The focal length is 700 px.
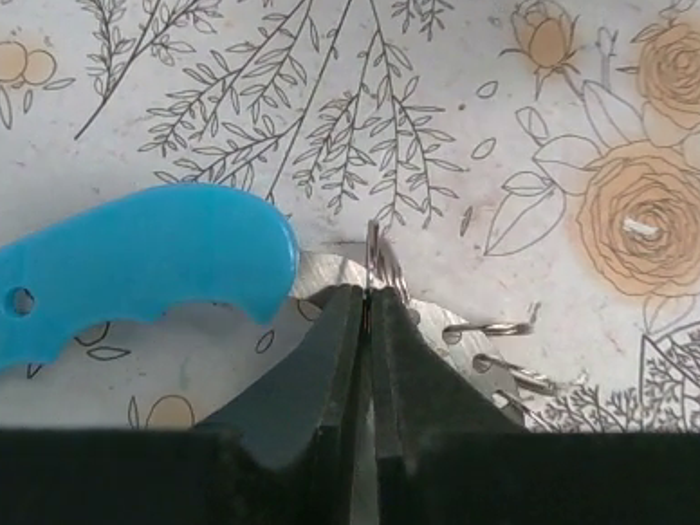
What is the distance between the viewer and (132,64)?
0.168 meters

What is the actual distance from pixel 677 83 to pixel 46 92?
0.522ft

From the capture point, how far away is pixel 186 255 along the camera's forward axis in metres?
0.155

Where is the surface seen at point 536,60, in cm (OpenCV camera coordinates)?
(4.8, -5.2, 17.5)

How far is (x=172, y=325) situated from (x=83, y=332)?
2.0 cm

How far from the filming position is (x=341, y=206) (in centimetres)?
17.0

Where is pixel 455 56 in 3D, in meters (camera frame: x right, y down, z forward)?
(0.027, -0.052, 0.174)

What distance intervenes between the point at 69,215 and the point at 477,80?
0.104m

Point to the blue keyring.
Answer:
(35,311)

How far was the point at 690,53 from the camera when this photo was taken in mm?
178

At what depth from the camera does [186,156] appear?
0.168 meters

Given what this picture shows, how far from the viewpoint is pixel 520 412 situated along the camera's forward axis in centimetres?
17.1

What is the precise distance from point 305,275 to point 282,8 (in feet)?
0.219

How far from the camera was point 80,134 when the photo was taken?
167mm

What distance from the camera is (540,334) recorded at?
17.2cm
